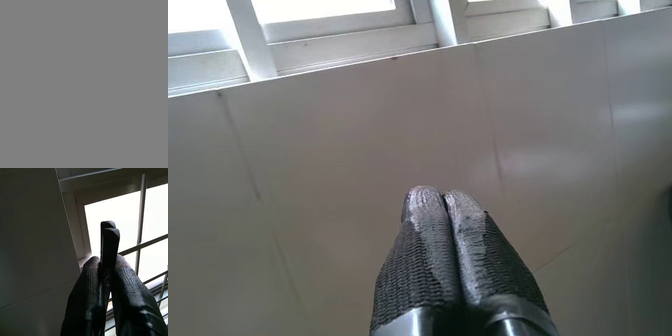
What distance separates pixel (x=46, y=181) from the camera (cm)?

17.8cm

Pixel (x=34, y=213) is how far from the camera (cm)?

19.3cm

Okay, the chopsticks near (x=109, y=243) versus pixel (x=36, y=186): which one's closer to the camera?

The chopsticks near (x=109, y=243)

How far is pixel (x=23, y=324) from where the picture was taken (cm)?

30.9cm

Guess how far pixel (x=82, y=204) is from the lens. (in cm)

25.6cm

Kindly provide the distance between pixel (x=23, y=324) and the chopsticks near (x=109, y=243). (in cm)

31.8cm

quick q: pixel (x=53, y=197) under 40cm from the cam? Reply YES or NO.

YES

How far is pixel (x=11, y=281) from where the picture was taken (cm)?

24.1cm

